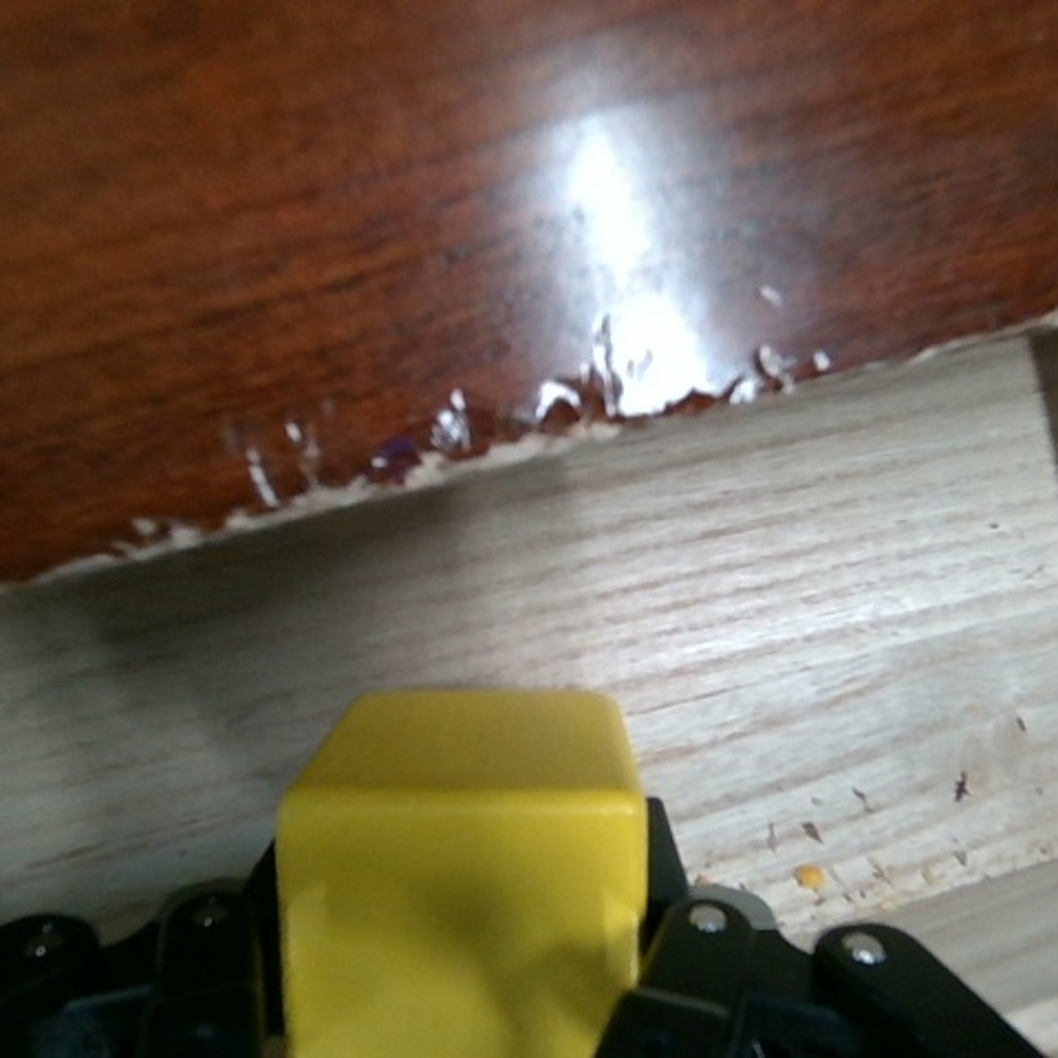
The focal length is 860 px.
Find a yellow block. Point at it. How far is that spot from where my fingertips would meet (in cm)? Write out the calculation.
Where the fingertips would meet: at (487, 843), depth ≈ 16.4 cm
Yellow block: at (461, 827), depth ≈ 10.8 cm
Forward = object depth - fingertip depth = 10.8 - 16.4 = -5.6 cm
Right of the fingertips ≈ 0.0 cm
Down from the fingertips ≈ -2.2 cm
Straight-line distance = √(forward² + right² + down²) = √((-5.6)² + 0.0² + (-2.2)²) = 6.0 cm
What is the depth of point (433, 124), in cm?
8.4
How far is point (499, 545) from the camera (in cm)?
17.0
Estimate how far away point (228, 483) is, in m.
0.082
